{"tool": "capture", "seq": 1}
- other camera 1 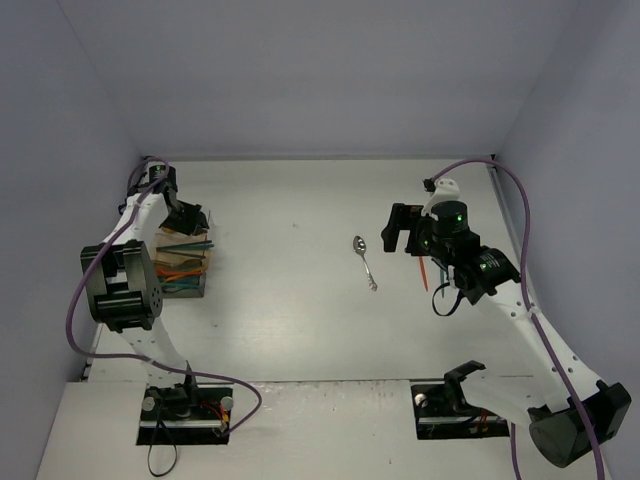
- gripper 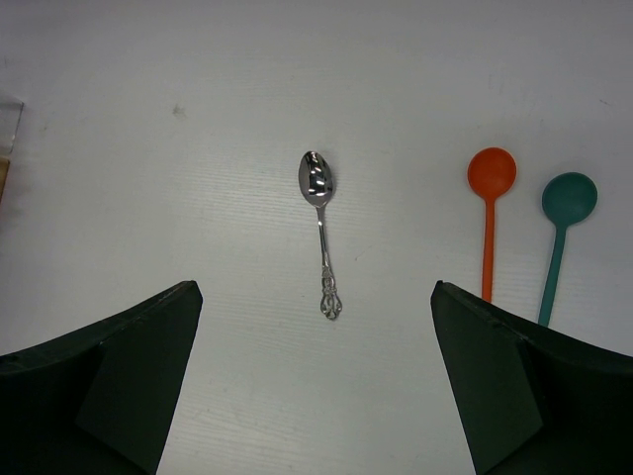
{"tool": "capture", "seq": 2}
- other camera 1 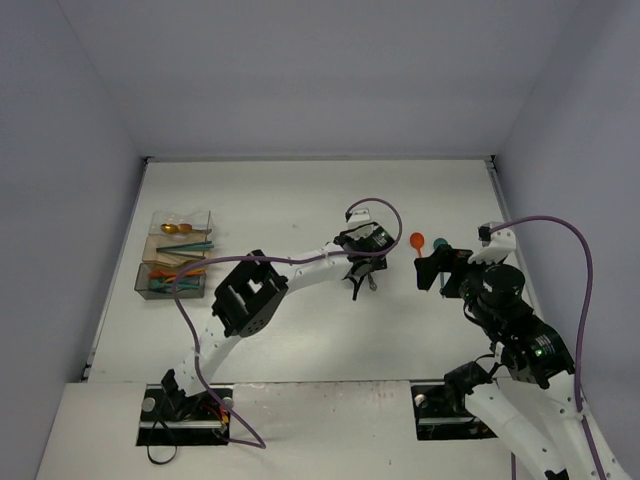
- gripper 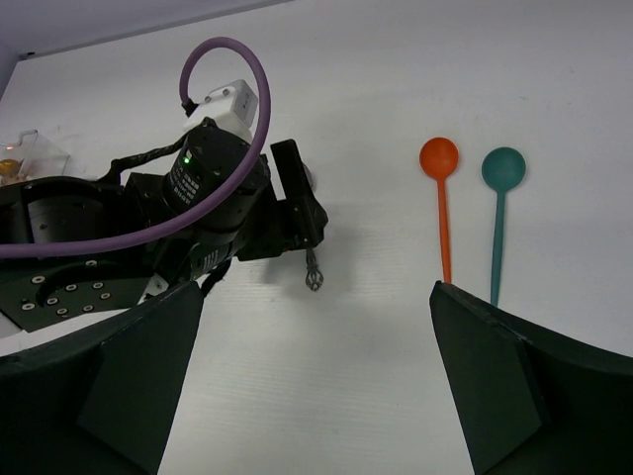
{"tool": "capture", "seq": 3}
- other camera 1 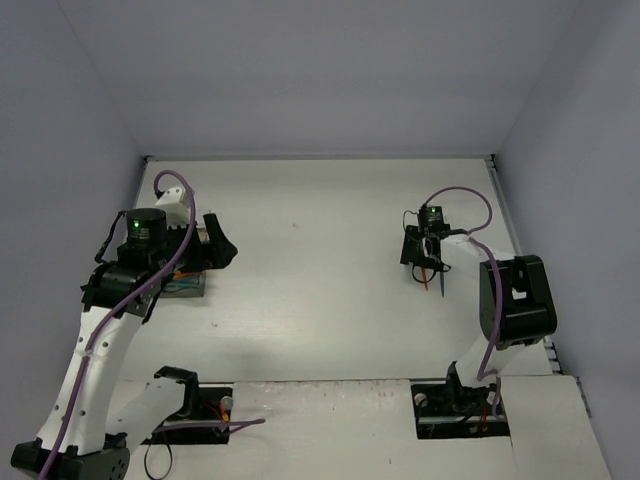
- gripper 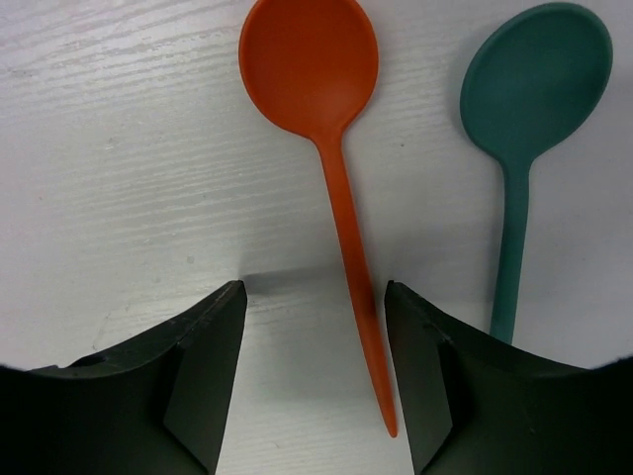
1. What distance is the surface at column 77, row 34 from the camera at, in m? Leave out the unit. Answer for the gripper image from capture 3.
0.124
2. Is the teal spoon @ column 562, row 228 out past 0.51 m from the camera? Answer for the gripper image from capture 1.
Nope.
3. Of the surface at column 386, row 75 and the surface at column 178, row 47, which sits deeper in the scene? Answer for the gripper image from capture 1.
surface at column 178, row 47
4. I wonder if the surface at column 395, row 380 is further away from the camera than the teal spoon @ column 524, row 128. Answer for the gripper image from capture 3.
Yep.
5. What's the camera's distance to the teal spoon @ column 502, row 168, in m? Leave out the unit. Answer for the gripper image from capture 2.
0.394
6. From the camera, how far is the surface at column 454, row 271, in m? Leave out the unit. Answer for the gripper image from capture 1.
0.351
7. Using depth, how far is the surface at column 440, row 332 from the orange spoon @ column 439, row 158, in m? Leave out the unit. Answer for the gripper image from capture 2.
0.321
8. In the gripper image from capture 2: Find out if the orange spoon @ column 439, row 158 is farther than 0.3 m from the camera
Yep.
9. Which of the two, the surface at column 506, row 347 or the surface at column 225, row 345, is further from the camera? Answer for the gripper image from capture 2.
surface at column 225, row 345
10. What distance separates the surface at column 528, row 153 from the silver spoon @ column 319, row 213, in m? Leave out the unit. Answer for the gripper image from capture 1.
0.200
